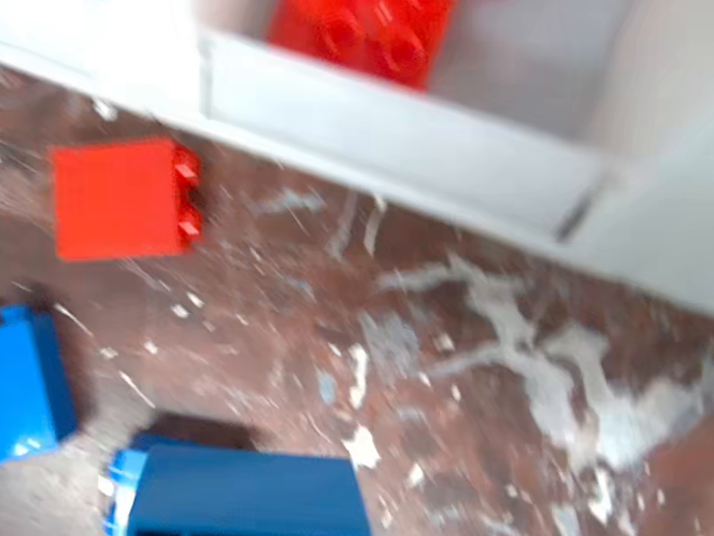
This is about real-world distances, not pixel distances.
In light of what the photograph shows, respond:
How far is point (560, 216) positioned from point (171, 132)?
0.368 ft

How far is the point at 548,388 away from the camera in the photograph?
0.619ft

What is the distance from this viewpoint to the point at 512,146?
0.140 meters

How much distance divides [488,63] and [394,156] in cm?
5.3

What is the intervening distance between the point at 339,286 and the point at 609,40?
0.097 metres

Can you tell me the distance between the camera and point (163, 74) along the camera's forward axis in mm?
140

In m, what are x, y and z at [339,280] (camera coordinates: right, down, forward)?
(-0.007, 0.003, 0.186)

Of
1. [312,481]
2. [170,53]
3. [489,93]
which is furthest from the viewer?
[489,93]

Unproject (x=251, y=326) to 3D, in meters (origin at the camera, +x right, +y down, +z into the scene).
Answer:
(-0.034, 0.017, 0.187)

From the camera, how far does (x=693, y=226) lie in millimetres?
139

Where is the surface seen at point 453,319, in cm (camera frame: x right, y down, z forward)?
(2.6, 1.4, 18.7)

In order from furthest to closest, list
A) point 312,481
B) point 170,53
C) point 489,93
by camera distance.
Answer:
point 489,93 → point 170,53 → point 312,481

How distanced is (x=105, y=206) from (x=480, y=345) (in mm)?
116

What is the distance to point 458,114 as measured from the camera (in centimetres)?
13.9

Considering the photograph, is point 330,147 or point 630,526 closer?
point 330,147

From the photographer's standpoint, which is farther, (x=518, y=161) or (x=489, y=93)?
(x=489, y=93)

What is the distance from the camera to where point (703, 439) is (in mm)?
190

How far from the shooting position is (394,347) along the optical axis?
0.615 ft

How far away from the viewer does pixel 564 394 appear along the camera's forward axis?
189 millimetres

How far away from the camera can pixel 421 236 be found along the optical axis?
0.186 m

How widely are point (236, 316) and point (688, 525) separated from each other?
0.444 ft

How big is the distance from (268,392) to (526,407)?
7.4 cm

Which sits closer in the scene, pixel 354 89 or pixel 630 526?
pixel 354 89
